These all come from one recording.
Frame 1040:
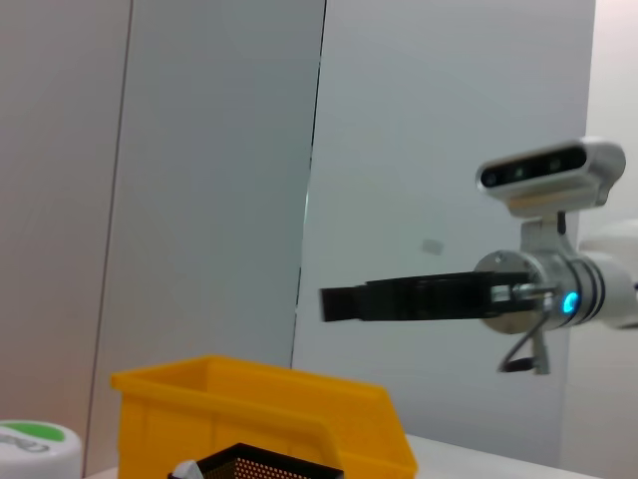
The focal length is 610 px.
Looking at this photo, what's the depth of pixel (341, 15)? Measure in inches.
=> 37.6 inches.
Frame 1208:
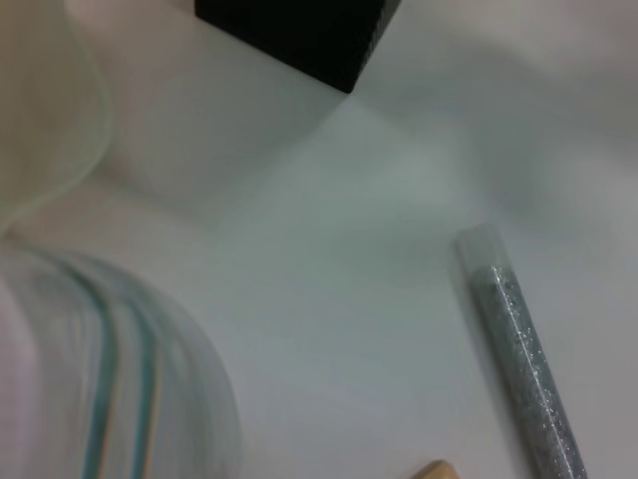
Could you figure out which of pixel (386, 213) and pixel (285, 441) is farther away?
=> Pixel (386, 213).
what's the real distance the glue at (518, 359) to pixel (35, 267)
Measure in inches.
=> 6.4 inches.
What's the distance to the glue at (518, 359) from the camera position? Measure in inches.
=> 8.1 inches.
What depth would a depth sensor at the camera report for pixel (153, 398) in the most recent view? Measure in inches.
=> 7.5 inches.
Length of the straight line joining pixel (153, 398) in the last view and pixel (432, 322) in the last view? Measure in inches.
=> 3.8 inches.
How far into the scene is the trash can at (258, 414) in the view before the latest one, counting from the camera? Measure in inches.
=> 16.8 inches.
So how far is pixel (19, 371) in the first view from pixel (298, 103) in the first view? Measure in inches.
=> 22.0 inches.
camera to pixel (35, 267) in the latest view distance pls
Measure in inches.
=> 7.8 inches.
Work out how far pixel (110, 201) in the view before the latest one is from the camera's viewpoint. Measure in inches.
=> 22.8 inches.
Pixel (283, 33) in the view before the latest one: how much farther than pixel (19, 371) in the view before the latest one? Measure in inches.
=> 13.9 inches.
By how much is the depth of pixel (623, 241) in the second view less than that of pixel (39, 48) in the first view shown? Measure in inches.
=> 10.4 inches.
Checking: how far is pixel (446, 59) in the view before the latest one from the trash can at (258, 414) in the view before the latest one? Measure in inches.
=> 26.7 inches.
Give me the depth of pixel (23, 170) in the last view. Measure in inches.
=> 8.2 inches.
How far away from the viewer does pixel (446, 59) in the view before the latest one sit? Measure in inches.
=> 36.3 inches.
